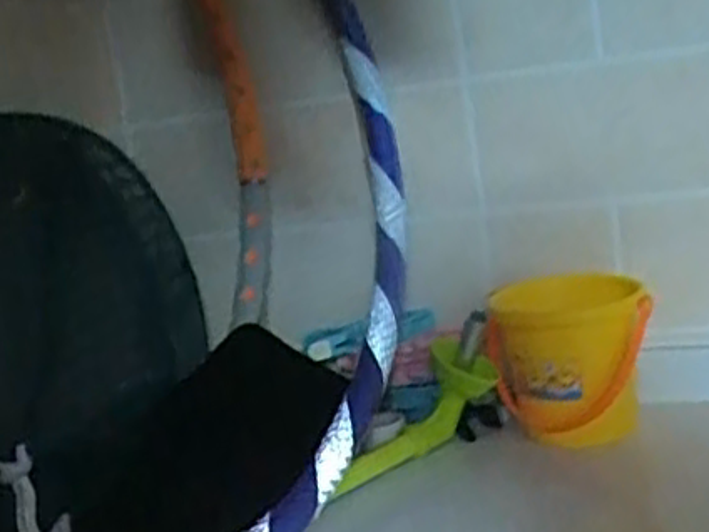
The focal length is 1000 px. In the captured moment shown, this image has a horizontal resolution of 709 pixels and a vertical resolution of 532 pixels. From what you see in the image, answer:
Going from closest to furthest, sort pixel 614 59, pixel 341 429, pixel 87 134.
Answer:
pixel 341 429 → pixel 614 59 → pixel 87 134

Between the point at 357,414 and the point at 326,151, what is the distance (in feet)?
1.265

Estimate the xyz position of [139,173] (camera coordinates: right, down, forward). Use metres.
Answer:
(-0.276, -0.119, 1.297)

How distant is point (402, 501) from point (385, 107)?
1.399 feet

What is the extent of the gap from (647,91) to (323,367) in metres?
0.468

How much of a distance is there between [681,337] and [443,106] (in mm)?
362

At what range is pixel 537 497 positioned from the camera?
40.17 inches

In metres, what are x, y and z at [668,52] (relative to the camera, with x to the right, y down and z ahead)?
(0.330, -0.224, 1.045)

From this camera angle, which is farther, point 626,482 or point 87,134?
point 87,134

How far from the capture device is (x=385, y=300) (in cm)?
107.2

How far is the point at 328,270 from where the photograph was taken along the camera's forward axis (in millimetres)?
1274

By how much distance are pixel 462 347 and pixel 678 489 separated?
272 millimetres

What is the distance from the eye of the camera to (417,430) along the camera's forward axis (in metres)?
1.061

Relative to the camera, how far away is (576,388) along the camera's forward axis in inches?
39.11

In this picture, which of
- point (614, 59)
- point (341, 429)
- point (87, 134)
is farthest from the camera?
point (87, 134)

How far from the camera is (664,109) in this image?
1.065 meters

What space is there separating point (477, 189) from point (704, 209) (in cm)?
26.8

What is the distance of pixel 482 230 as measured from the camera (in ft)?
3.987

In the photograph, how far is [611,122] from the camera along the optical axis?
108.0cm

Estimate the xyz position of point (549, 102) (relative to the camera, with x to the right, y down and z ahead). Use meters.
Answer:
(0.212, -0.178, 1.086)

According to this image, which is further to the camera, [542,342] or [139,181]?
[139,181]

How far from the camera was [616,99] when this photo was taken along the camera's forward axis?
107.6 centimetres
